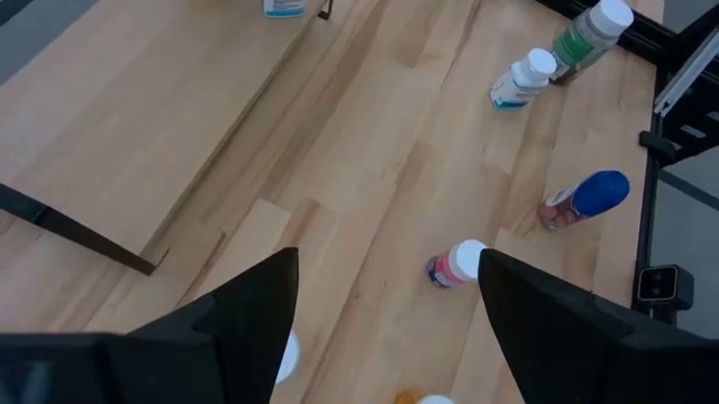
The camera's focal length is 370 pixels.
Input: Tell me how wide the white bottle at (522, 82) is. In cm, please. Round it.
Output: 5 cm.
